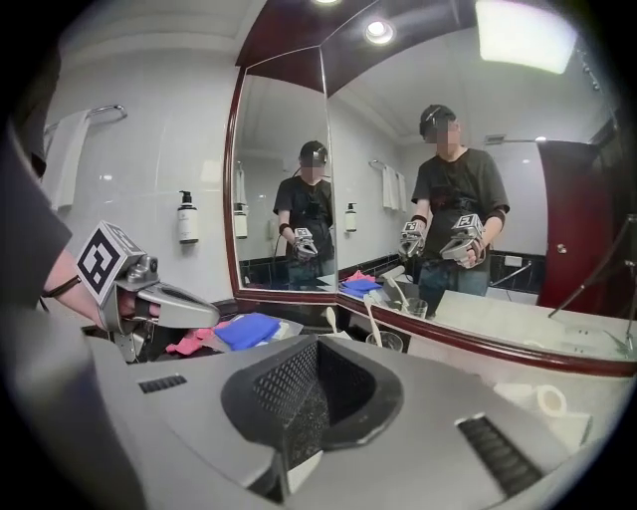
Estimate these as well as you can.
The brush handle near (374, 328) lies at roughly 31.2 centimetres from the camera.
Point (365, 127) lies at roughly 96.0 centimetres from the camera.
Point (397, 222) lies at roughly 134.5 centimetres from the camera.
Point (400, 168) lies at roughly 135.6 centimetres from the camera.
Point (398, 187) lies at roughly 120.9 centimetres from the camera.
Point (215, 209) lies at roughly 45.2 centimetres from the camera.
